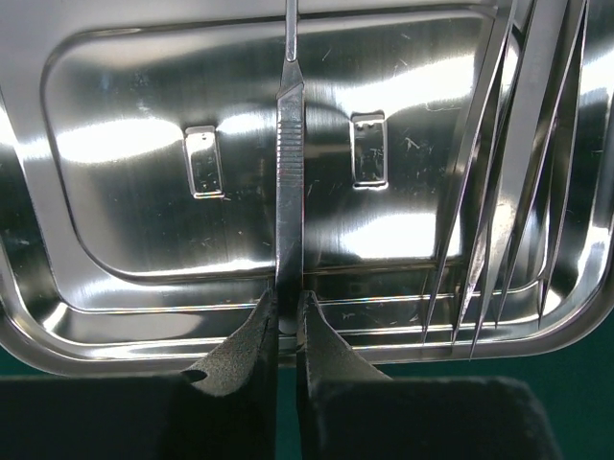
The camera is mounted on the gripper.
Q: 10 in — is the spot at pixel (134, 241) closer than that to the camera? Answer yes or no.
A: Yes.
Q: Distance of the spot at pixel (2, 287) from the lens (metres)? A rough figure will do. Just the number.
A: 0.15
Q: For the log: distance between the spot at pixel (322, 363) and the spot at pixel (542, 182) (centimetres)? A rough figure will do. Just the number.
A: 11
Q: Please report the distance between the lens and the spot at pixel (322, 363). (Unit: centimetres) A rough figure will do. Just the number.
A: 8
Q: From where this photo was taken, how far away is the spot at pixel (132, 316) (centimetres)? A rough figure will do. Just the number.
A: 15
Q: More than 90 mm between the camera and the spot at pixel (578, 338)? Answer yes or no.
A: Yes.
